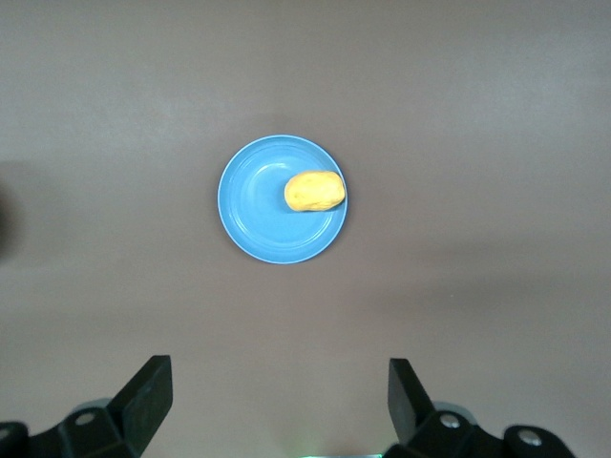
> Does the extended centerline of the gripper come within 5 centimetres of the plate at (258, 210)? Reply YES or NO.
NO
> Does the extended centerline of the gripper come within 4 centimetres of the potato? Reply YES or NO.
NO
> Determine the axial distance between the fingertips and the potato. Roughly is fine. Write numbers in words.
Thirty-nine centimetres
